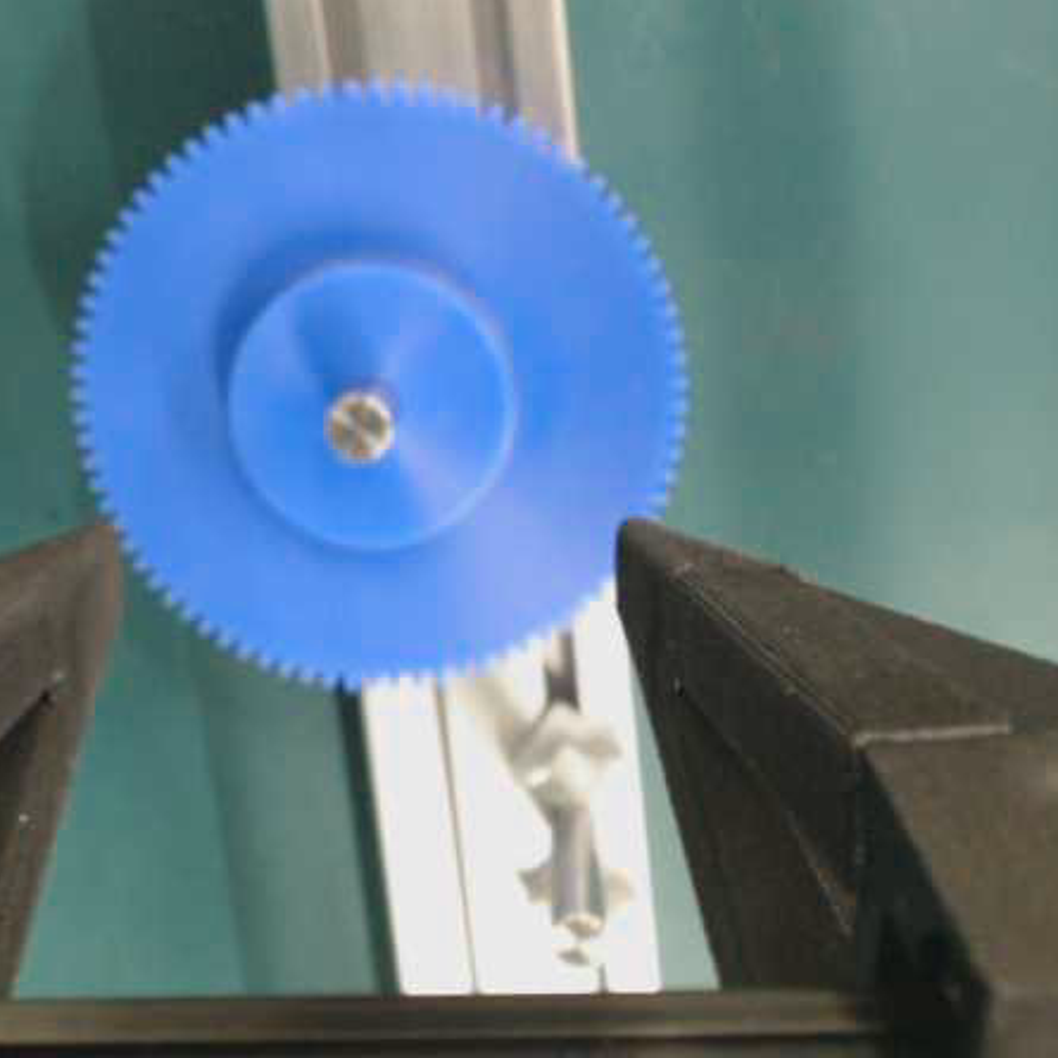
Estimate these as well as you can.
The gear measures 13 cm across.
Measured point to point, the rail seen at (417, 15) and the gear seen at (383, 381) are 8 cm apart.
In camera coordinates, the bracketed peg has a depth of 35 cm.
